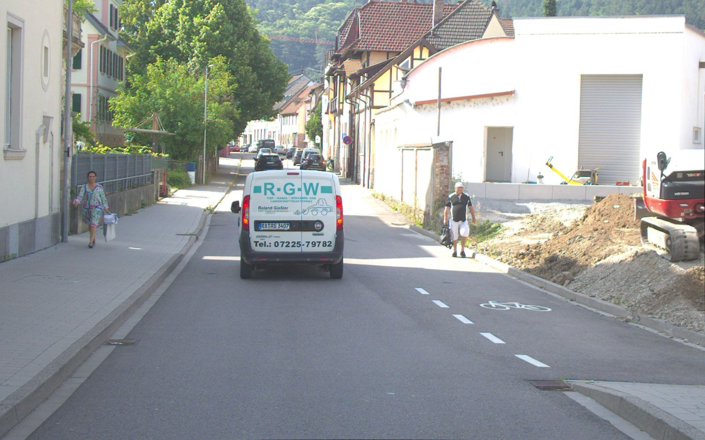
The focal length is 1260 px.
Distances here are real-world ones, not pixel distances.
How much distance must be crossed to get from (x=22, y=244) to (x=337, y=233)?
5.71 meters

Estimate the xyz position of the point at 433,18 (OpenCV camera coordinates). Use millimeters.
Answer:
(5016, -11806, 75867)

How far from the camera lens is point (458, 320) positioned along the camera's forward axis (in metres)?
15.7

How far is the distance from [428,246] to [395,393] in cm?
2204

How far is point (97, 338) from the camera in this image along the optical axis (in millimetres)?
11968

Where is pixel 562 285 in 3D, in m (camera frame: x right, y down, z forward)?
(3.55, 1.16, 21.04)

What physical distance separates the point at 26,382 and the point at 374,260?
1690 centimetres

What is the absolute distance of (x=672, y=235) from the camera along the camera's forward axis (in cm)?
1966

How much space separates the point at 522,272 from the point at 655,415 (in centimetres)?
1596

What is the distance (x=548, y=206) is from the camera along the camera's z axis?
3689cm

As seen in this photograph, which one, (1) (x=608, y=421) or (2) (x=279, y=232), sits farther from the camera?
(2) (x=279, y=232)

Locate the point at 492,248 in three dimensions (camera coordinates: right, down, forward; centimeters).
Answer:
(333, 77, 2941)

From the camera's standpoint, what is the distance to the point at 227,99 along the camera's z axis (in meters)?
69.8

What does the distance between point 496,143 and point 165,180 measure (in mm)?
12432

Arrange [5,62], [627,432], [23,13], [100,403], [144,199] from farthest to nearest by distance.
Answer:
[144,199]
[23,13]
[5,62]
[100,403]
[627,432]

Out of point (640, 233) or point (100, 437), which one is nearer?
point (100, 437)

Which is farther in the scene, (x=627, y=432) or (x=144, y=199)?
(x=144, y=199)

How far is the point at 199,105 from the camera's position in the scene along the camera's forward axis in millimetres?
68417

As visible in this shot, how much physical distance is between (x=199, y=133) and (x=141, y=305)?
52.3 meters

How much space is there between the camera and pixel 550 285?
21721 mm

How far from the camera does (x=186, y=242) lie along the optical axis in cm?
2973

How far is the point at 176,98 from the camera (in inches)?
2653

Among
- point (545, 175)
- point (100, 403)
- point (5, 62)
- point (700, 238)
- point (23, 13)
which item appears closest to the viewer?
point (100, 403)
